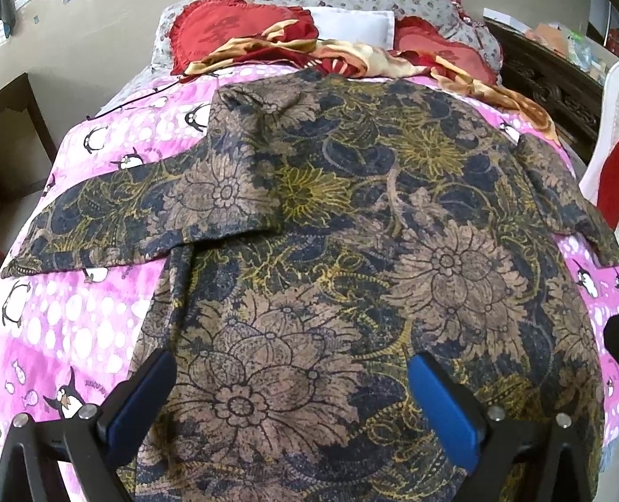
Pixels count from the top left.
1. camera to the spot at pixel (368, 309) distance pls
19.4 centimeters.
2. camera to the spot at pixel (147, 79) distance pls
65.2 centimeters.
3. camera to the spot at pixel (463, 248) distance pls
22.8 centimeters.
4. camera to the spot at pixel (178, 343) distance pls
17.2 centimeters.
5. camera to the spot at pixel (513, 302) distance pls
19.7 centimeters.
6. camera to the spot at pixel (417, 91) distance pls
33.2 centimeters.
